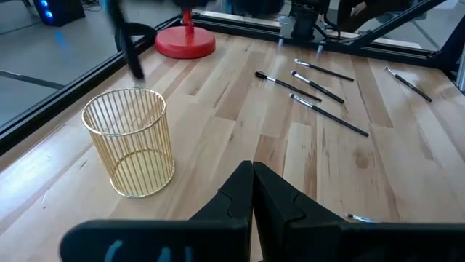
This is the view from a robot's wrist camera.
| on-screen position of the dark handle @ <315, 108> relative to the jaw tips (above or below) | above |
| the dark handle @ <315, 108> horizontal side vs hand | right |
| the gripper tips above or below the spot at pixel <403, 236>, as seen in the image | above |
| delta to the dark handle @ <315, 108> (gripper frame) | right: 137 mm, down: 49 mm, forward: 322 mm |
